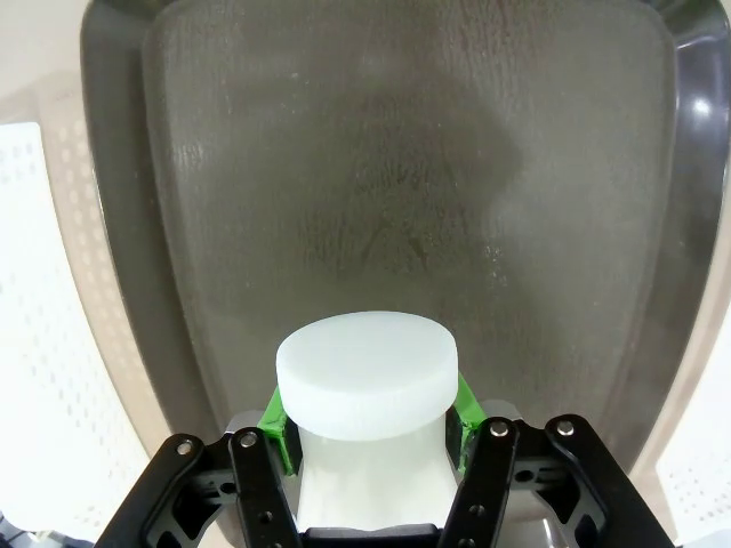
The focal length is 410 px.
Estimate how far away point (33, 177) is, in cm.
15.9
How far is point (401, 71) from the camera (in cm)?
14.9
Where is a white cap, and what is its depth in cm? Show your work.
Location: (361, 376)
Opposite edges: (278, 376), (457, 376)
Size in pixels = 457 - 278 = 179 px
Actual size ≈ 5.5 cm
Distance = focal length × actual size / size in pixels = 410 × 5.5 / 179 = 12.6 cm
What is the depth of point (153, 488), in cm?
8.6
